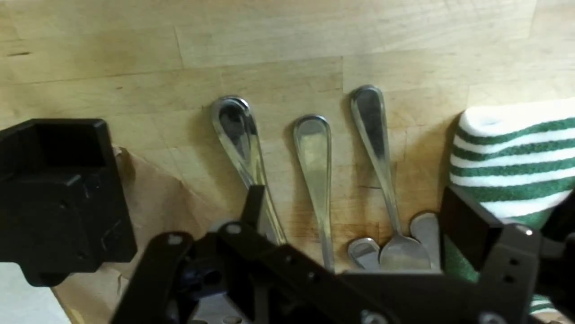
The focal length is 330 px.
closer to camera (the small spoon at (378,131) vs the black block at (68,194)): the black block
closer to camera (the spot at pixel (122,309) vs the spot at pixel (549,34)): the spot at pixel (122,309)
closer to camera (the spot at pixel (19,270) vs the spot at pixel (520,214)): the spot at pixel (520,214)
